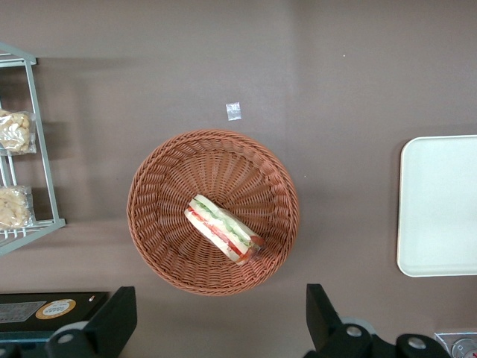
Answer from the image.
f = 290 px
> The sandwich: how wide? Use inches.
2.1 inches.
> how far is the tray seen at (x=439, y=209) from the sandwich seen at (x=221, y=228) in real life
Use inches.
16.1 inches.
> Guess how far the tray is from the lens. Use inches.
21.1 inches.
